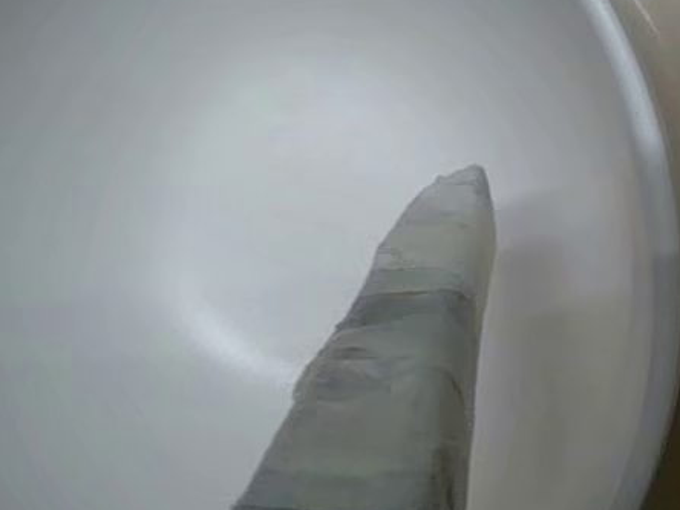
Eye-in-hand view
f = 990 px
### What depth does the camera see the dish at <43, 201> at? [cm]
~15.1 cm

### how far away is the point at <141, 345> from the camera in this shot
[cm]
~15.7 cm

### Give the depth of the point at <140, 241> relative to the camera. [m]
~0.157 m

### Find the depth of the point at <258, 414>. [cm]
~15.8 cm

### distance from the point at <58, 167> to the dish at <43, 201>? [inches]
~0.2 in

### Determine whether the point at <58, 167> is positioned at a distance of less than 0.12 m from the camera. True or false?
False

